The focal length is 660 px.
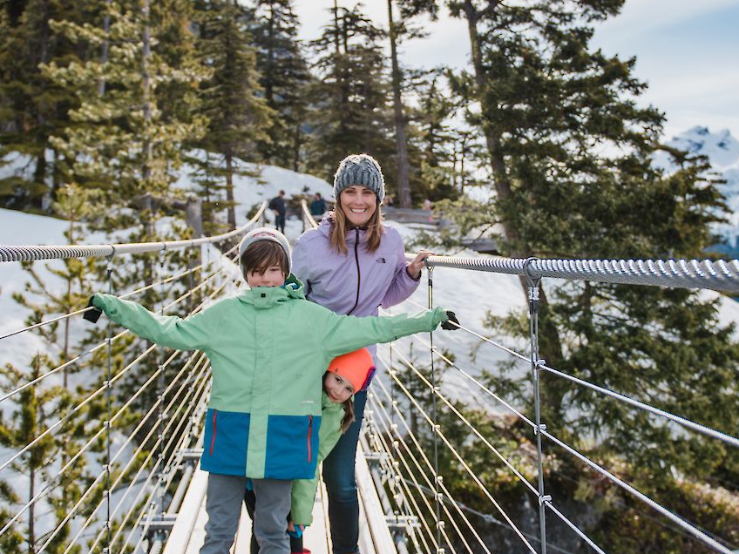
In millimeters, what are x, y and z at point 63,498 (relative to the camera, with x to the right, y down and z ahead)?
(-3380, 2421, 7829)

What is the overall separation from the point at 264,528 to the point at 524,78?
9107mm

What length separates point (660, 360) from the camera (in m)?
9.32

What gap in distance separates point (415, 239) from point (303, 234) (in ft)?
37.7

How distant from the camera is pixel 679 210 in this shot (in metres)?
9.51

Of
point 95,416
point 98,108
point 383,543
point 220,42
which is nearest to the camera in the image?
point 383,543

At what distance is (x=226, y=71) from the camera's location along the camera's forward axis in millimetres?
18326

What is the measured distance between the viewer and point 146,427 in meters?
10.7

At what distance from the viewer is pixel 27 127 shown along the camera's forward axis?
18.1 metres

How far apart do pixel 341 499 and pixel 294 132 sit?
26.6 m

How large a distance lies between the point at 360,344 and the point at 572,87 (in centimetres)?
909

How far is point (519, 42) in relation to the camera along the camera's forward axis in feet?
34.0

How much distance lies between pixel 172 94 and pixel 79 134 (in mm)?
3162

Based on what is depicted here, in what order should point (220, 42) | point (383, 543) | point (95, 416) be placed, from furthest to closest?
point (220, 42) → point (95, 416) → point (383, 543)

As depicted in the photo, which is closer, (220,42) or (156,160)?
(156,160)

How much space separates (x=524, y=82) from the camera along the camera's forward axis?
9.93 metres

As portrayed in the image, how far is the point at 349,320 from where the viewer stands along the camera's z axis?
7.09 feet

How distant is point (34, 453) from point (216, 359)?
724 cm

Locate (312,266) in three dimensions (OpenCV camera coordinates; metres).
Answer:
(-0.21, -0.05, 2.46)

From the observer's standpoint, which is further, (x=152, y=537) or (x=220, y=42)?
(x=220, y=42)

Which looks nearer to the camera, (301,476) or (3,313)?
(301,476)

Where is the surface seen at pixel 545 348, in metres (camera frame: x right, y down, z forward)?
(2.73, 1.08, 10.19)

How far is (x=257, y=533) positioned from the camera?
2175mm
